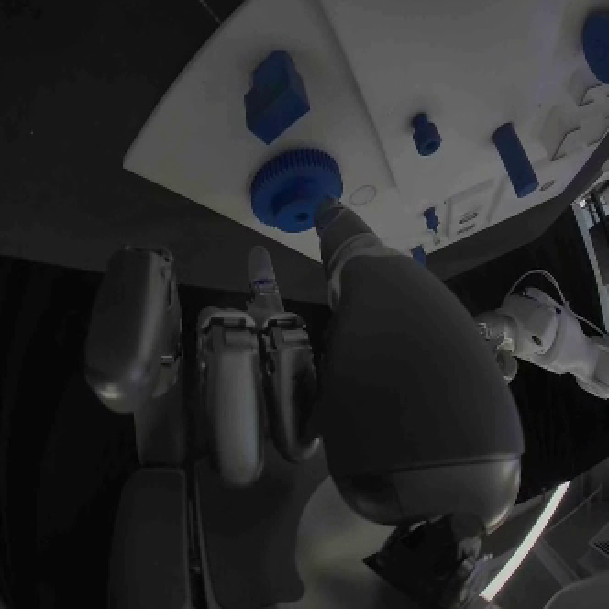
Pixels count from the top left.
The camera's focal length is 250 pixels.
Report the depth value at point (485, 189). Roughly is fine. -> approximately 20 centimeters
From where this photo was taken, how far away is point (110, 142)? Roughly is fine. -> approximately 9 centimeters
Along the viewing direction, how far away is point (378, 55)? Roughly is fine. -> approximately 7 centimeters
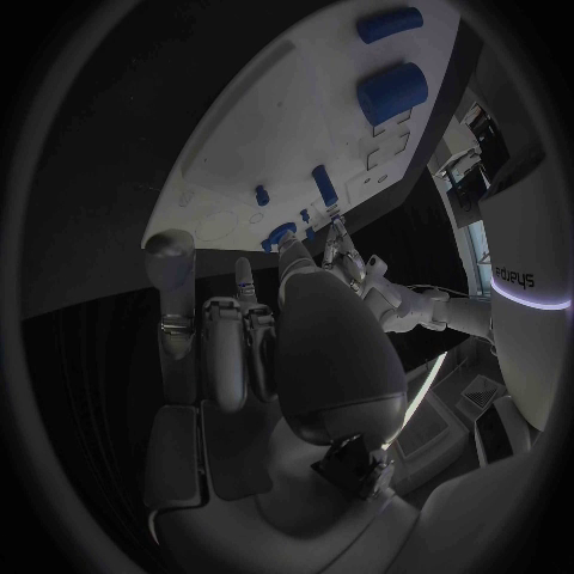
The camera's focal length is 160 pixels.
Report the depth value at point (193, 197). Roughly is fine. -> approximately 14 centimeters
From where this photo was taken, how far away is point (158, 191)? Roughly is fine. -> approximately 11 centimeters
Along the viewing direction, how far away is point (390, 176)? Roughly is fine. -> approximately 27 centimeters
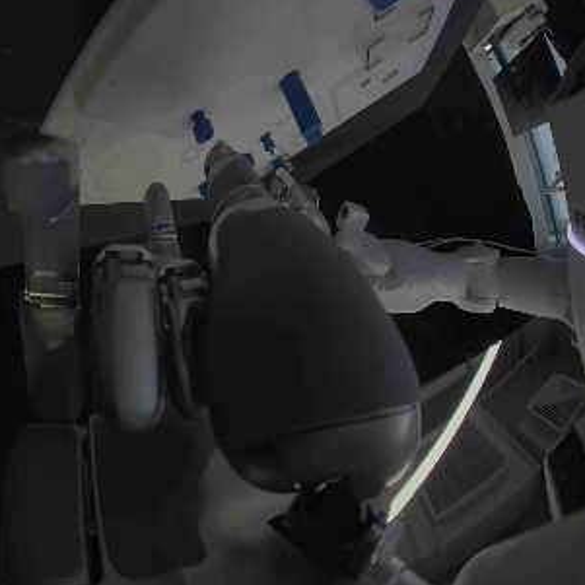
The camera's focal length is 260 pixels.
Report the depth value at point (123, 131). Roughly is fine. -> approximately 13 centimeters
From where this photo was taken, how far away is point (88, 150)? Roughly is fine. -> approximately 12 centimeters
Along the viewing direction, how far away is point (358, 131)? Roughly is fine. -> approximately 53 centimeters
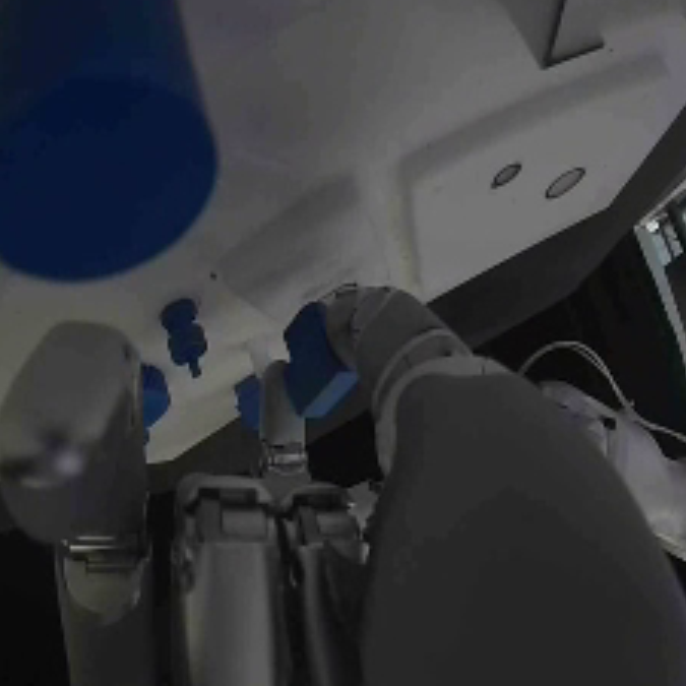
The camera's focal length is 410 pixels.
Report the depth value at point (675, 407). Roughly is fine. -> approximately 97 centimeters
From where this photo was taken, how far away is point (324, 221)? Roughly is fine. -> approximately 13 centimeters
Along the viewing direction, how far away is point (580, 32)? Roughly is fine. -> approximately 7 centimeters
